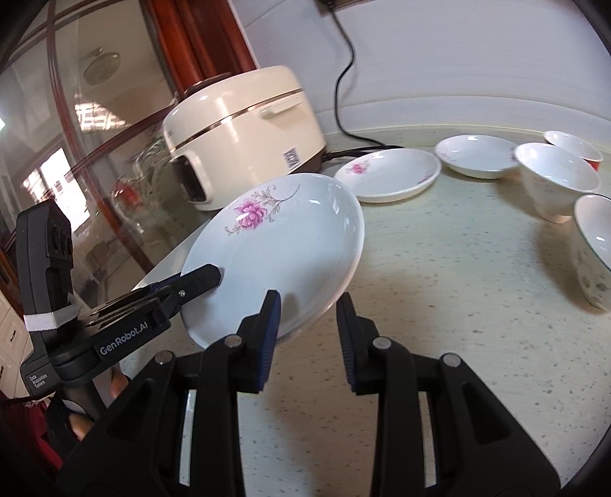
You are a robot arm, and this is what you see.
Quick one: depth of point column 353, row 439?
98 mm.
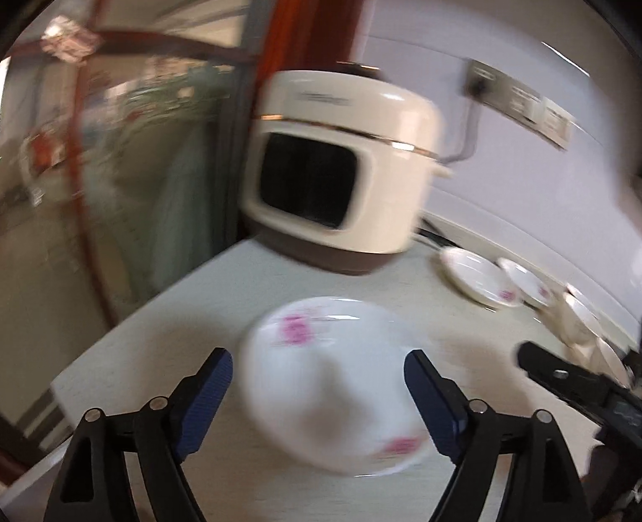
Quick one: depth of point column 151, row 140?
425 mm.
